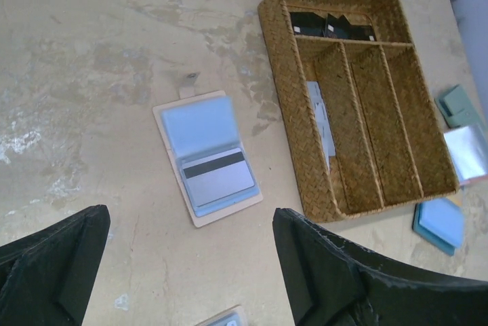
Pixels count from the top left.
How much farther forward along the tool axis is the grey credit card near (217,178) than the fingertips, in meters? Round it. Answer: 0.15m
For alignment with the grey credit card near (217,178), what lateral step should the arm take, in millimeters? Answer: right: 24mm
